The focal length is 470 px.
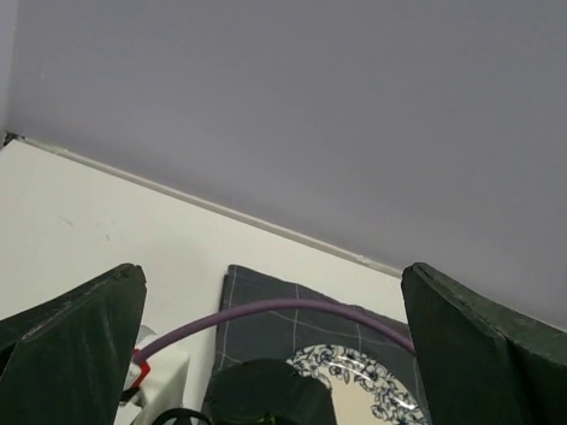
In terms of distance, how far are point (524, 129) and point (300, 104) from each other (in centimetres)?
34.6

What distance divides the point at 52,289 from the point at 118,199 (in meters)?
0.198

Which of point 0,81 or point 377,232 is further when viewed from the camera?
point 377,232

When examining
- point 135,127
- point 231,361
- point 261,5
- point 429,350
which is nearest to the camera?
point 429,350

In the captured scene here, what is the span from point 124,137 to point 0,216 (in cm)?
22.4

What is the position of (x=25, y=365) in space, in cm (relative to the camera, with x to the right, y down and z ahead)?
(-4.7, 2.8, 8.6)

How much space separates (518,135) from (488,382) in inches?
28.57

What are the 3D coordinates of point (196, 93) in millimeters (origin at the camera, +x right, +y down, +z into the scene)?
(-127, -174, 694)

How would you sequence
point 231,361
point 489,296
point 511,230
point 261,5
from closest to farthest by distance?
point 231,361
point 261,5
point 511,230
point 489,296

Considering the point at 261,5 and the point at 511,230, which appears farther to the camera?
the point at 511,230

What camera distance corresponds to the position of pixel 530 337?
8.4 centimetres

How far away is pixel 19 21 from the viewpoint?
25.13 inches

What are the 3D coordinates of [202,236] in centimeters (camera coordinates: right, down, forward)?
(-12.1, 3.6, 71.1)

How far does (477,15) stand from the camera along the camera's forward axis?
0.618 meters

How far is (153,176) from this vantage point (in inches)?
30.67

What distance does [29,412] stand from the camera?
8.6cm

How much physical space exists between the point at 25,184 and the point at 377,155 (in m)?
0.512

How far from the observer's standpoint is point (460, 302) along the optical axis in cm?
10.5

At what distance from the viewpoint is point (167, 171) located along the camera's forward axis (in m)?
0.774

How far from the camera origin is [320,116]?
0.710 meters

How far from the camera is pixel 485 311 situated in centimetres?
9.9

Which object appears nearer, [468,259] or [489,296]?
[468,259]

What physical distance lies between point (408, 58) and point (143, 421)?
56.3cm
